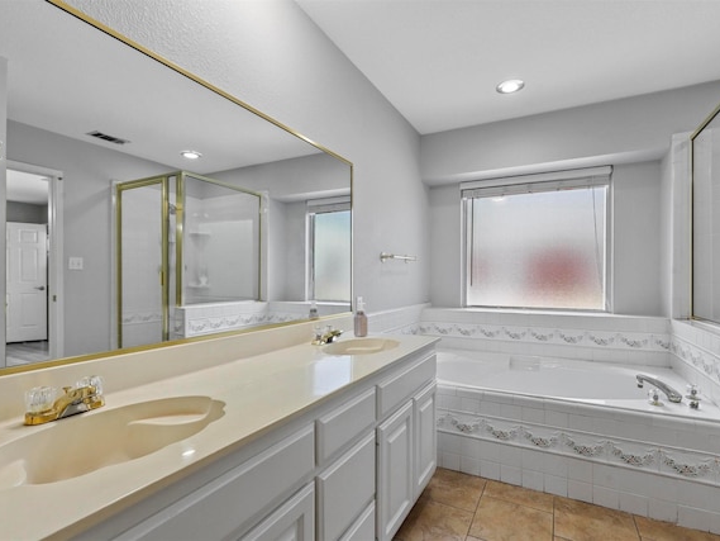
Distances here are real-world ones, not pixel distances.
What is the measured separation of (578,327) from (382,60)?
8.09 feet

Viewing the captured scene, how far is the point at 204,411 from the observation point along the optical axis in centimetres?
101

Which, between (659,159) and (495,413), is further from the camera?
(659,159)

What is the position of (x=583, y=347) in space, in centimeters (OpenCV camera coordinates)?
(178, 61, 286)

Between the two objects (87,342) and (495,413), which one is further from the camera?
(495,413)

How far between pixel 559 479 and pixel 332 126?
238 centimetres

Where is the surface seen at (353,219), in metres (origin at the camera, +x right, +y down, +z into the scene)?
(-0.04, -0.32, 2.30)

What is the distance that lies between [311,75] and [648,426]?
2.53 metres

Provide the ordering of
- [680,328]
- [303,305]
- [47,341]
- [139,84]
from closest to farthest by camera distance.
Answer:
[47,341]
[139,84]
[303,305]
[680,328]

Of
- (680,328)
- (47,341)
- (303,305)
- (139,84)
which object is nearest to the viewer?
(47,341)

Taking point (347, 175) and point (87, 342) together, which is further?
point (347, 175)

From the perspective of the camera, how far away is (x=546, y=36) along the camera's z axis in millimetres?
2022

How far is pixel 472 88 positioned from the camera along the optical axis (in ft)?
8.46

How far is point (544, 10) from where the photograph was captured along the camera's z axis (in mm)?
1840

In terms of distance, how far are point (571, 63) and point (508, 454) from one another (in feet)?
7.96

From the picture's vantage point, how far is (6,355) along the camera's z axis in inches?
35.3

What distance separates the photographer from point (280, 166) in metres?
1.78

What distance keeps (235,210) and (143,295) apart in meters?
0.53

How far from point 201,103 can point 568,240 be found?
3.01 metres

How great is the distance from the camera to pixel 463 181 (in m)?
3.50

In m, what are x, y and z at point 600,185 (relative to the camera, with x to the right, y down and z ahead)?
(2.02, -0.71, 3.01)

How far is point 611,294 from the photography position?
2971 mm

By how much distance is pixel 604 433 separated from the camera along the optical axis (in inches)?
76.1
